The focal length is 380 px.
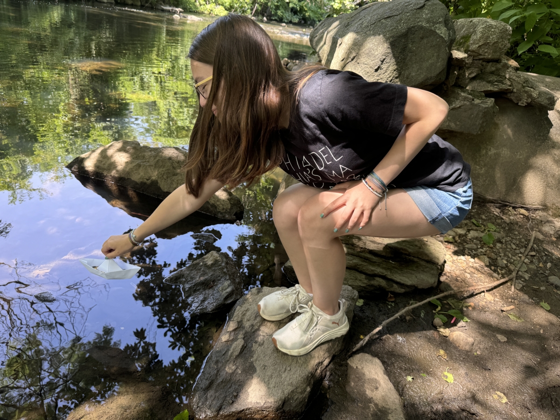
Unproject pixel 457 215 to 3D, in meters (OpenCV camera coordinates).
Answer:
(0.72, 0.02, 1.55)

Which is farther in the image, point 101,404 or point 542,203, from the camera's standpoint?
point 542,203

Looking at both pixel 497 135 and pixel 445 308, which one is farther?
pixel 497 135

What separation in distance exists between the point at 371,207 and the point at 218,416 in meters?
1.04

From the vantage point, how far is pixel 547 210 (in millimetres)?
3045

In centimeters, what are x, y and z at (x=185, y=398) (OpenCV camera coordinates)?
(-41, 82, 164)

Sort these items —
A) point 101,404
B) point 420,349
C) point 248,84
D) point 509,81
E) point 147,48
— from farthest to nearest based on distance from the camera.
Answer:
point 147,48, point 509,81, point 420,349, point 101,404, point 248,84

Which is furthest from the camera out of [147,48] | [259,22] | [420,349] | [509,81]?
[259,22]

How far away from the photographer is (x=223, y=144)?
4.61ft

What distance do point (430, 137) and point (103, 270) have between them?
1449mm

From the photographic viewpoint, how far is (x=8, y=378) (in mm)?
1598

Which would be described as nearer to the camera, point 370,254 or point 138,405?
point 138,405

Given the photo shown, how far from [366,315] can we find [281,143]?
3.82 ft

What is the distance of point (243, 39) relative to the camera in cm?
128

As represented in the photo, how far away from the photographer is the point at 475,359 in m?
1.86

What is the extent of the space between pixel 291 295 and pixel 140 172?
2032 millimetres

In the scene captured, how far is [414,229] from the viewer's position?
5.18 feet

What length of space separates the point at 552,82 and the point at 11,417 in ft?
14.6

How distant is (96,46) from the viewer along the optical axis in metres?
8.26

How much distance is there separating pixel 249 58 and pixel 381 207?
75 centimetres

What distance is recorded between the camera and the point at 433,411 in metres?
1.59

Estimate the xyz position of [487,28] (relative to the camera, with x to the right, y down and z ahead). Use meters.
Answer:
(1.62, -1.41, 2.94)

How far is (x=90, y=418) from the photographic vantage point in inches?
59.4
